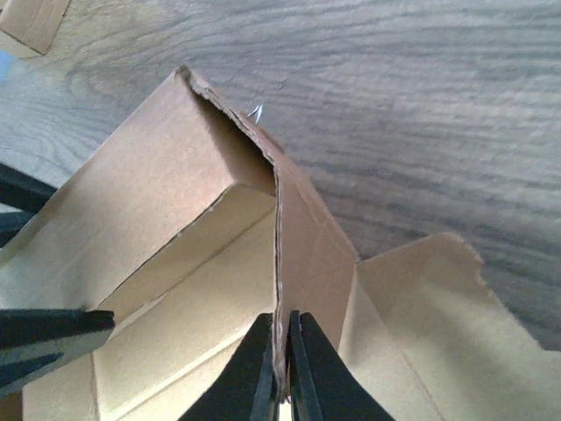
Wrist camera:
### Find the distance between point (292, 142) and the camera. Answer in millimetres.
About 191 millimetres.

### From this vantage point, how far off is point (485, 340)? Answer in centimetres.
12 centimetres or so.

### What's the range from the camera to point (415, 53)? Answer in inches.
The camera is 7 inches from point (415, 53).

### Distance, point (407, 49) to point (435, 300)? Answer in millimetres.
Around 122 millimetres.

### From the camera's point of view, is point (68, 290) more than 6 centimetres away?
Yes

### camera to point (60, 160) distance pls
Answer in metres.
Close to 0.33 metres.

